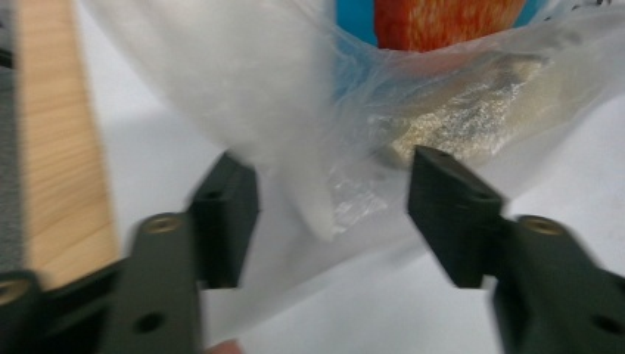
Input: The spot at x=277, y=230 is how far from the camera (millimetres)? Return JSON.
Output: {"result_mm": 134}
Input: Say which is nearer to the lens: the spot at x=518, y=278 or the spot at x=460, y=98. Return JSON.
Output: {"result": "spot at x=518, y=278"}
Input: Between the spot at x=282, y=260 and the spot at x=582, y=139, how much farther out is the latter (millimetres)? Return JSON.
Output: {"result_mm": 47}
